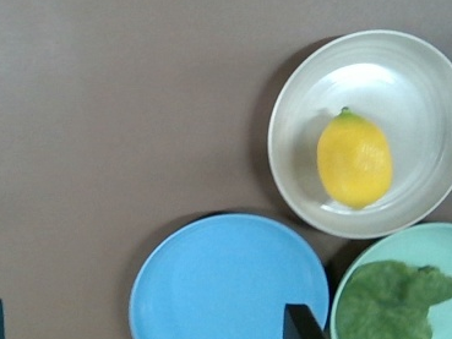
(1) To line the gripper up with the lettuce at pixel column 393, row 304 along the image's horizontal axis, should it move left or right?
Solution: Right
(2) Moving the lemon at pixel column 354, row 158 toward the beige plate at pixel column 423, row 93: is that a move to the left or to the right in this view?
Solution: Right
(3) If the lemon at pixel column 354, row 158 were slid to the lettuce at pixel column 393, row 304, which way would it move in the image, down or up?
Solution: Down
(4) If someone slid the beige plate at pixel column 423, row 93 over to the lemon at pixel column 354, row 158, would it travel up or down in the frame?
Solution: Down
